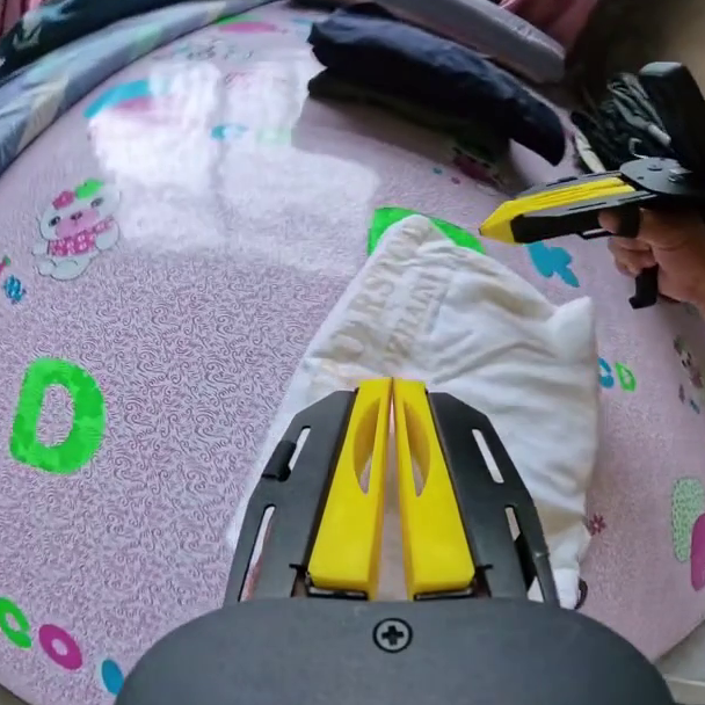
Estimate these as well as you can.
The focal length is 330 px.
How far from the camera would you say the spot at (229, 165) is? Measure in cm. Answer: roughly 27 centimeters
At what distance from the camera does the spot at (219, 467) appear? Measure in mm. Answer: roughly 166 millimeters
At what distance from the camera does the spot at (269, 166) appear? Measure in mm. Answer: roughly 274 millimeters
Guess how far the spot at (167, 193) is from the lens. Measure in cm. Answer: roughly 24 centimeters
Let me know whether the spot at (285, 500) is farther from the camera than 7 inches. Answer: no
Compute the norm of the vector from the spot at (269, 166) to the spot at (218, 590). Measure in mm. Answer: roughly 321 millimeters
